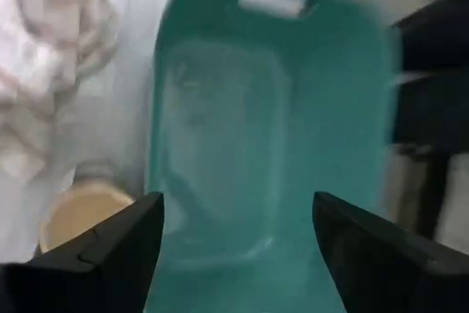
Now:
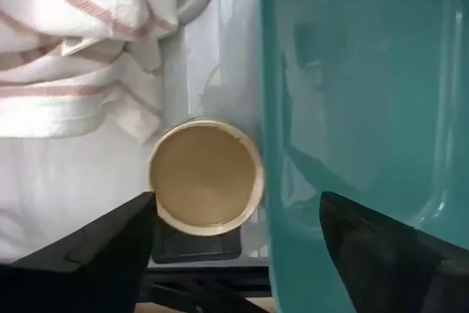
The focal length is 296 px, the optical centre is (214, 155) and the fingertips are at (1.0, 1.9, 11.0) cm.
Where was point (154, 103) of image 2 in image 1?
[42, 146]
